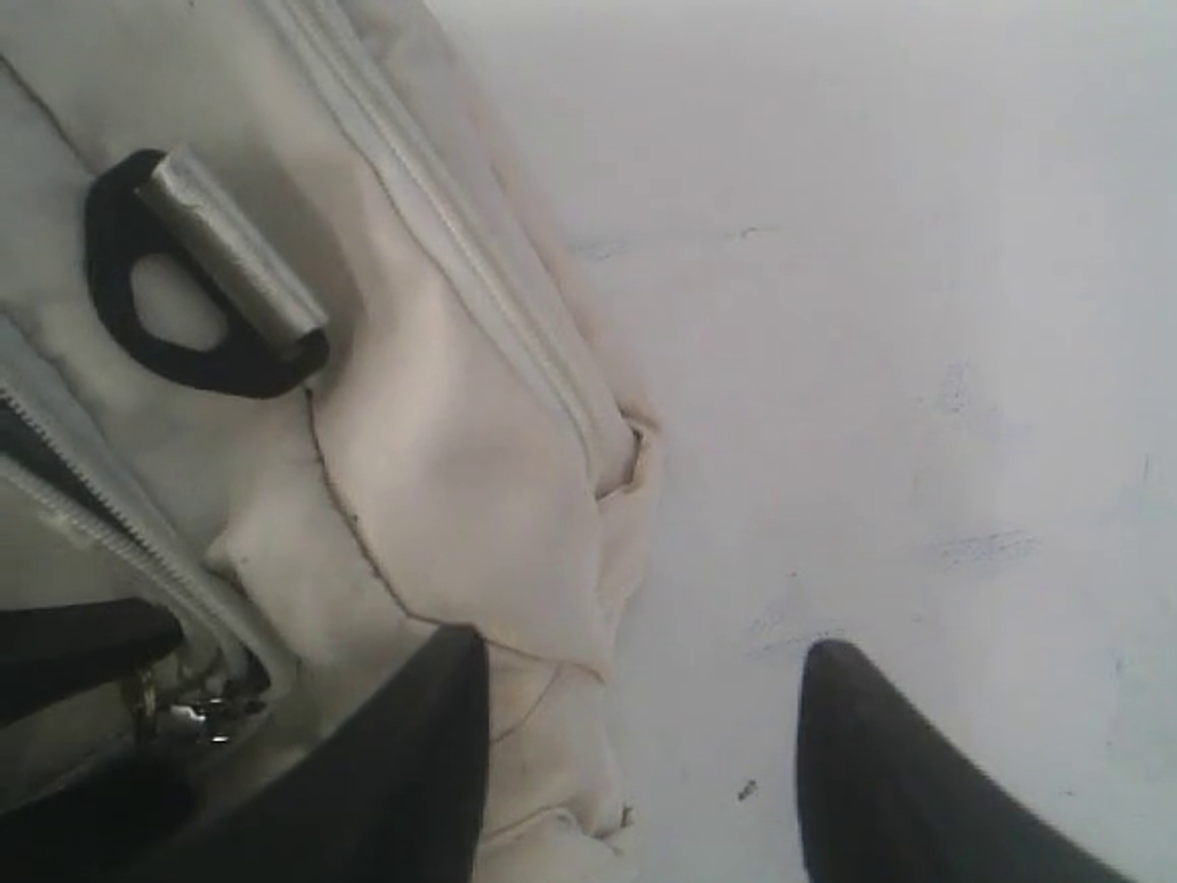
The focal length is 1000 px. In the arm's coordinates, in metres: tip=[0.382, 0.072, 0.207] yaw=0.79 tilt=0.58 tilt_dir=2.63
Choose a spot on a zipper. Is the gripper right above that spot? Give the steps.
Zipper: pixel (368, 110)
Going straight down, the gripper lands at: (742, 679)
Offset right in the image ≈ -0.056 m
Offset up in the image ≈ 0.102 m
Image right, in the arm's axes = (cos(yaw), sin(yaw)) = (cos(0.79), sin(0.79)) = (0.704, 0.710)
Image up, in the arm's axes = (-sin(yaw), cos(yaw)) = (-0.710, 0.704)
Move = offset right × image right + offset up × image up = -0.056 × (0.704, 0.710) + 0.102 × (-0.710, 0.704) = (-0.112, 0.032) m
Goal = tip + move = (0.382, 0.072) + (-0.112, 0.032) = (0.270, 0.104) m
Length of the move = √((-0.112)² + 0.032²) = 0.116 m
Lined up (within 0.02 m)? 0.116 ≥ 0.02, so no
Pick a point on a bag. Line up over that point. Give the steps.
Bag: pixel (327, 417)
Going straight down, the gripper lands at: (742, 679)
Offset right in the image ≈ -0.066 m
Offset up in the image ≈ 0.049 m
Image right, in the arm's axes = (cos(yaw), sin(yaw)) = (cos(0.79), sin(0.79)) = (0.704, 0.710)
Image up, in the arm's axes = (-sin(yaw), cos(yaw)) = (-0.710, 0.704)
Move = offset right × image right + offset up × image up = -0.066 × (0.704, 0.710) + 0.049 × (-0.710, 0.704) = (-0.081, -0.012) m
Goal = tip + move = (0.382, 0.072) + (-0.081, -0.012) = (0.301, 0.060) m
Length of the move = √((-0.081)² + (-0.012)²) = 0.082 m
Lined up before moving (within 0.02 m)? 0.082 ≥ 0.02, so no
